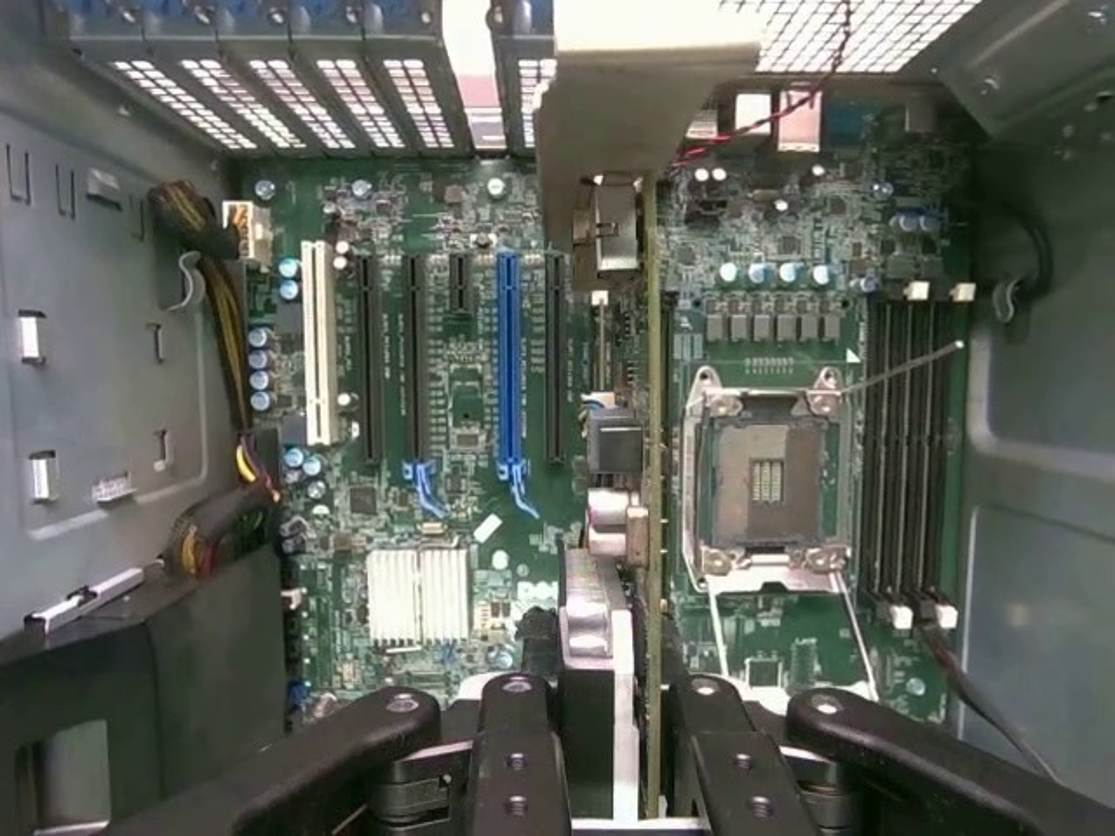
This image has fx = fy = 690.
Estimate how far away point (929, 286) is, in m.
0.29
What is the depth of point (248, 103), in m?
0.23
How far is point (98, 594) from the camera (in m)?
0.20
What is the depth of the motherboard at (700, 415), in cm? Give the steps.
True span ≈ 31.6 cm
Edges: (262, 426), (961, 410)
Span in the image = √((961 − 262)² + (426 − 410)²) = 699 px
Depth = focal length × true span ÷ span in the image = 690 × 31.6 ÷ 699 = 31.2 cm
